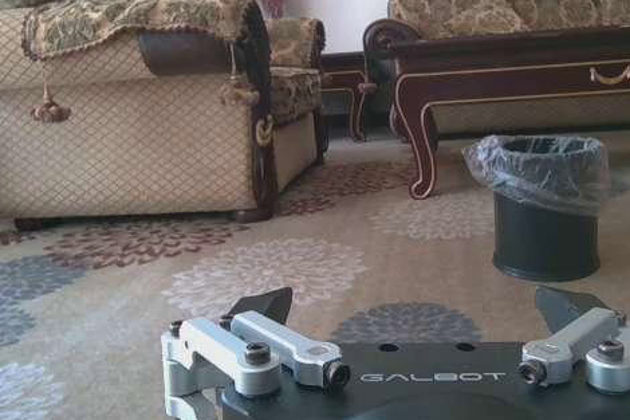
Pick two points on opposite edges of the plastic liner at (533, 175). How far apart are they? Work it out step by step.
Physical span: about 26.9 cm
Edges: (473, 174), (608, 177)
Span in pixels = sqrt((608 - 473)^2 + (177 - 174)^2) = 135 px
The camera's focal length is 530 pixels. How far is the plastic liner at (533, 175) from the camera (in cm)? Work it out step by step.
Depth = focal length * physical span / span in pixels = 530 * 26.9 / 135 = 105.6 cm
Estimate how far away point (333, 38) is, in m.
3.695
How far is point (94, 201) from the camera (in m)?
1.616
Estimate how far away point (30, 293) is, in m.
1.193
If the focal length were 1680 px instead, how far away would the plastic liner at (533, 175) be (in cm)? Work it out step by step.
Depth = focal length * physical span / span in pixels = 1680 * 26.9 / 135 = 334.8 cm
